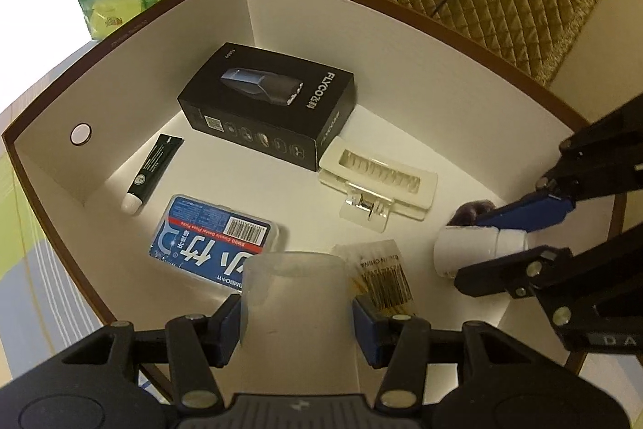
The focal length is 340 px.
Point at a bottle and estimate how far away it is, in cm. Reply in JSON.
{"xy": [475, 247], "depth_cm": 14.6}
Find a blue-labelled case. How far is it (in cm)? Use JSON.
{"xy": [215, 238], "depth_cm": 21.9}
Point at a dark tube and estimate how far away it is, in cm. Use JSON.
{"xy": [151, 174], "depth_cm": 26.7}
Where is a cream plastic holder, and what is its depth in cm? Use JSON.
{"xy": [374, 183], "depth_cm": 23.5}
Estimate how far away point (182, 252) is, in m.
0.216
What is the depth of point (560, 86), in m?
0.507
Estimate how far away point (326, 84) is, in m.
0.252
